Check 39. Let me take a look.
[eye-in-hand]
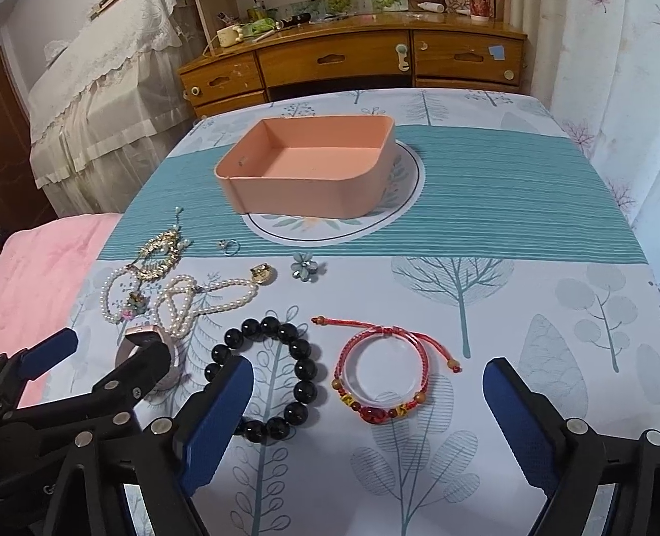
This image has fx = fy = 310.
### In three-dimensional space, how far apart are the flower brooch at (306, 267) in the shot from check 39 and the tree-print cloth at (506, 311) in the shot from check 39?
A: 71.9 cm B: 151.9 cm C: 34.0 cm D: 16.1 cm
D

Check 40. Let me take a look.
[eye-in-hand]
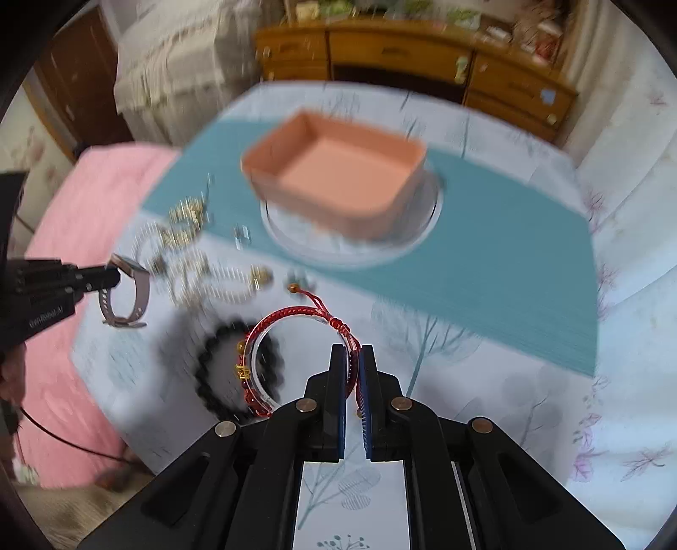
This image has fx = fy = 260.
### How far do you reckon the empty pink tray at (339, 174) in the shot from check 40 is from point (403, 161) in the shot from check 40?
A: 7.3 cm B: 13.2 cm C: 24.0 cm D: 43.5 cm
A

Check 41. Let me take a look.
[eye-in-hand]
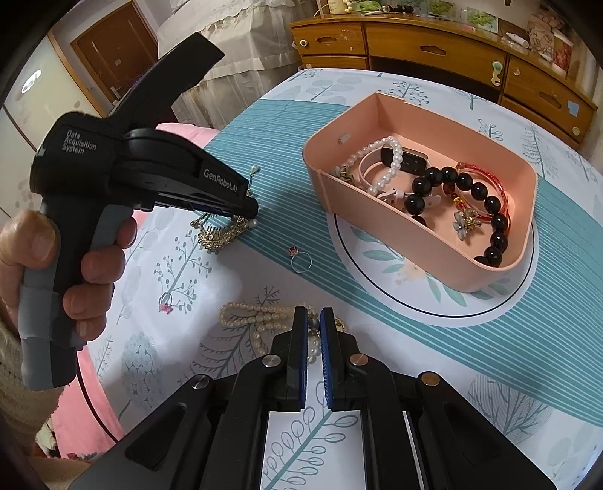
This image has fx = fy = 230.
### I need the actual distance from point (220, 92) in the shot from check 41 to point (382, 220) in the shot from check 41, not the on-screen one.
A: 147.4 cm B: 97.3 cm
A

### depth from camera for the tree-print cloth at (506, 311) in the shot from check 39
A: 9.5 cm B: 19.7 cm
B

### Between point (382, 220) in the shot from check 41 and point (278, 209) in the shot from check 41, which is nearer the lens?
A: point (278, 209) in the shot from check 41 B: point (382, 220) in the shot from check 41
B

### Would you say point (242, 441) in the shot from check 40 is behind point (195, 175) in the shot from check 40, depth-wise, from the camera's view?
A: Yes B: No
B

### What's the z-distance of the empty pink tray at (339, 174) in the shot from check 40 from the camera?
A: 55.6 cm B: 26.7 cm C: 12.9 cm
B

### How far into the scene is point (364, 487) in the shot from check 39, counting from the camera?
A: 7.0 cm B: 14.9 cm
B

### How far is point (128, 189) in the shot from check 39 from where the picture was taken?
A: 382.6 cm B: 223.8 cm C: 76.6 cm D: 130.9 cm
D

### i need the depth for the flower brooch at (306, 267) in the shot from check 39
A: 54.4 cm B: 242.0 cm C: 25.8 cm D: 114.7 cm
C

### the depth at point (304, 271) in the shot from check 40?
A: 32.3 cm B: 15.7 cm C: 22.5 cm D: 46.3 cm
C

